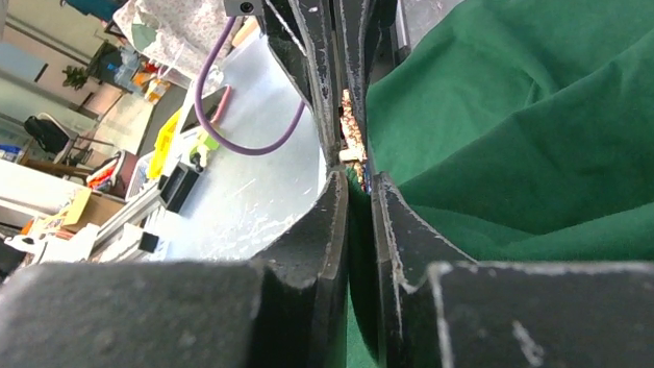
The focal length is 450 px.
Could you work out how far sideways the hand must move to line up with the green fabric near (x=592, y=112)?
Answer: 13.0 centimeters right, roughly.
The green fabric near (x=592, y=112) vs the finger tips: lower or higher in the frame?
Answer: The green fabric near (x=592, y=112) is higher in the frame.
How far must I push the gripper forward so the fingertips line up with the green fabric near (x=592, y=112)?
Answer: 8.7 centimeters.
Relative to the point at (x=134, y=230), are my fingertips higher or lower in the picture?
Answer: In the picture, the fingertips appear higher than the point at (x=134, y=230).
